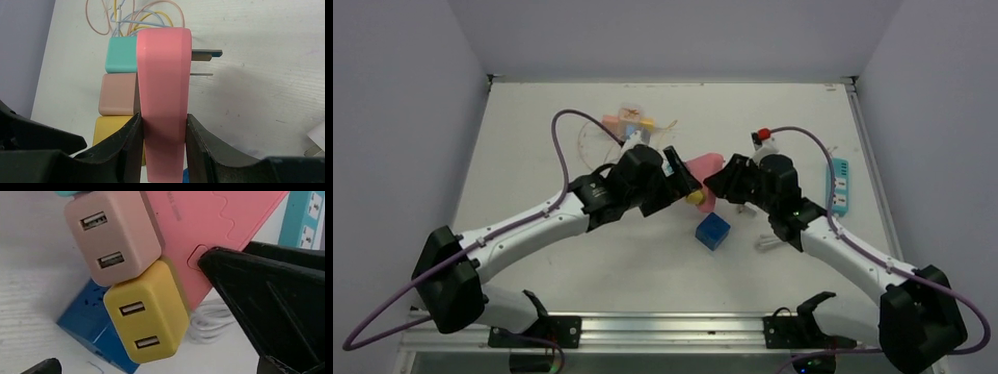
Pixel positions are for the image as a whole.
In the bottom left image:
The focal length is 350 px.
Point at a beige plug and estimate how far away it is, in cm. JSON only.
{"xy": [112, 232], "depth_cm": 14.8}
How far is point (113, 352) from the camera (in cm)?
27.4
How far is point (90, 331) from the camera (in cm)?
26.2
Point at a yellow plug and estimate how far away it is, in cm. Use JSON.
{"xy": [146, 311], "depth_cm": 15.9}
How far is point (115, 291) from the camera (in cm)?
15.8
